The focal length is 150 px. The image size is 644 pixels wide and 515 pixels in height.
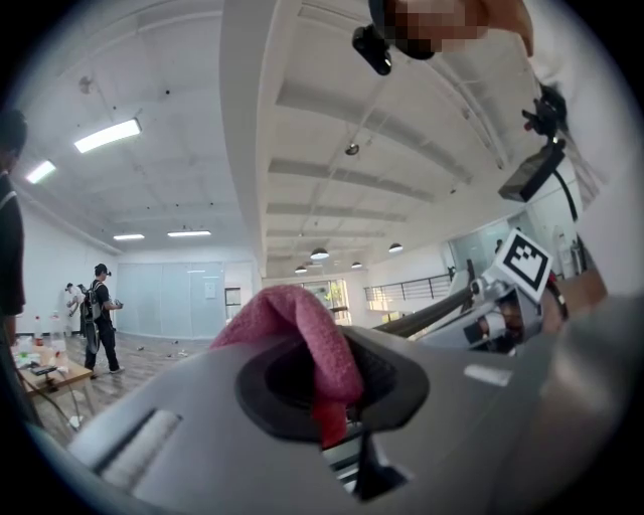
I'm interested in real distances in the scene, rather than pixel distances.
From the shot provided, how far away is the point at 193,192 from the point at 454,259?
8.751m

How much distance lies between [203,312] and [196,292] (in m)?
0.615

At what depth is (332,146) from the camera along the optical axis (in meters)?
2.529

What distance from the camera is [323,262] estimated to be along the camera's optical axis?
7223 millimetres

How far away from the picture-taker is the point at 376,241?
272.25 inches

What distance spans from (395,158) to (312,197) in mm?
2303

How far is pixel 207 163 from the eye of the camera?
229.4 cm

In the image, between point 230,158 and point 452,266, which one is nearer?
point 230,158

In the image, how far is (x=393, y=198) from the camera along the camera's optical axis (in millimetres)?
4491

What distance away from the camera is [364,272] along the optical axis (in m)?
7.481

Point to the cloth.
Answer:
(301, 327)

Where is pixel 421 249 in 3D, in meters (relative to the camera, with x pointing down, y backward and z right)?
(-0.006, -5.353, 3.755)

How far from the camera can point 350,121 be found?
5.897 ft

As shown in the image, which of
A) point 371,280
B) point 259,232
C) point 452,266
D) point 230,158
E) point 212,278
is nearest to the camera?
point 230,158

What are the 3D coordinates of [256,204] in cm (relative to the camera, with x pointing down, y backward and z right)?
(-46.0, -143.5, -68.8)

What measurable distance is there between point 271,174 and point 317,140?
1201mm

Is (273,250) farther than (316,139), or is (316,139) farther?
(273,250)

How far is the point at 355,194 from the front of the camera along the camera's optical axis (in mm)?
4124
